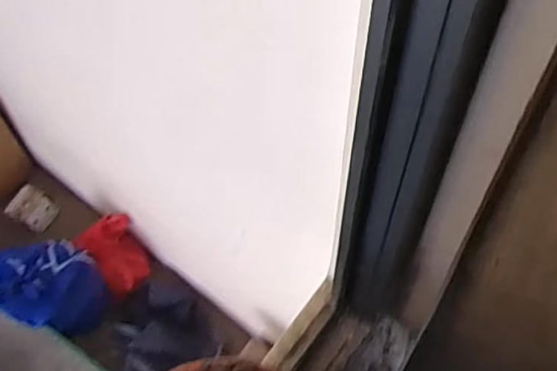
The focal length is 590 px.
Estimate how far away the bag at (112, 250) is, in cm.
161.1
